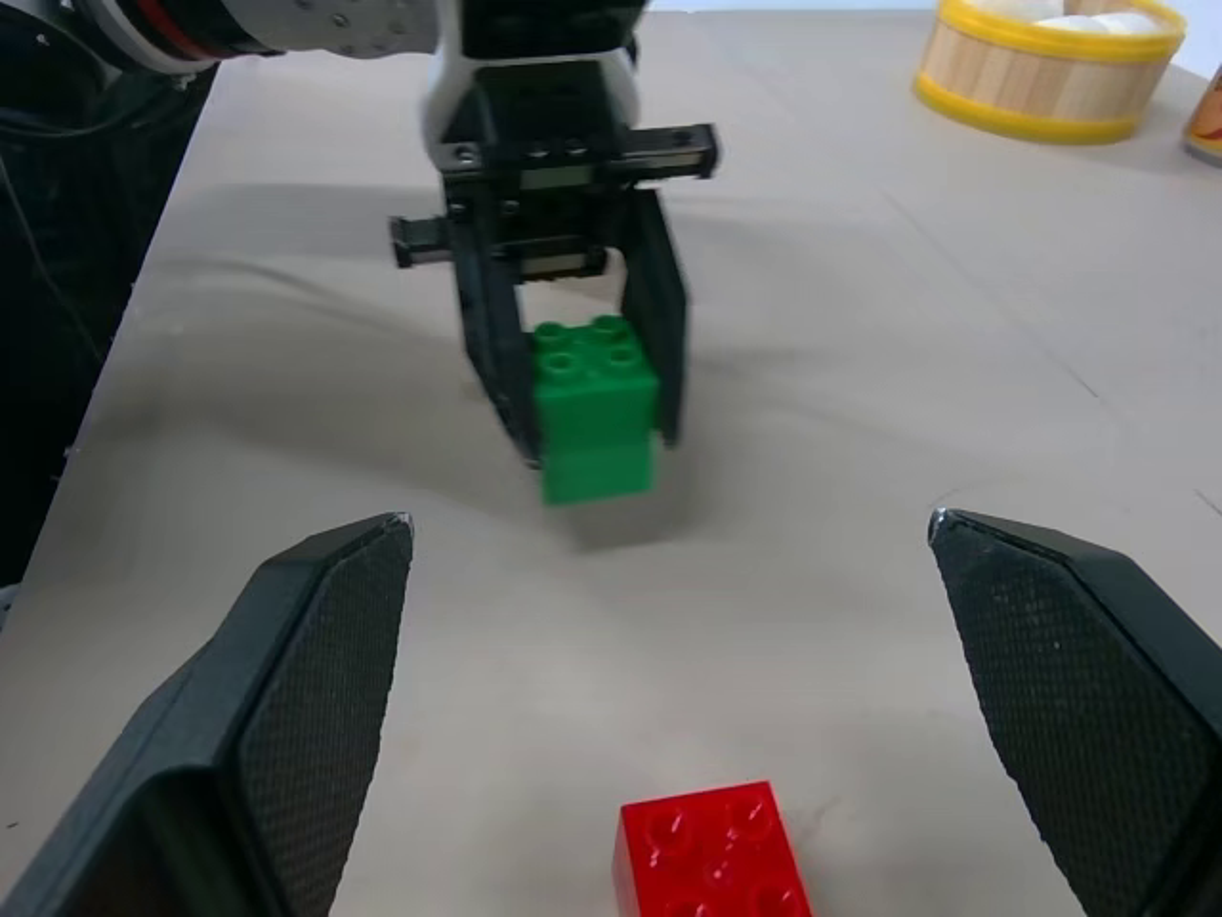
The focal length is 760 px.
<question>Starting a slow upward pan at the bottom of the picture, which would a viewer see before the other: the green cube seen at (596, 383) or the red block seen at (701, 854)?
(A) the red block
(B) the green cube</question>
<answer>A</answer>
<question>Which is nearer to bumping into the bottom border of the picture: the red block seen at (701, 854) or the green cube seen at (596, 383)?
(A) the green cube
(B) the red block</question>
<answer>B</answer>
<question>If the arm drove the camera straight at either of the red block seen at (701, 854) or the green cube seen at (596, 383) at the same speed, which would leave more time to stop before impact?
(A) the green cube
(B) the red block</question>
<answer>A</answer>
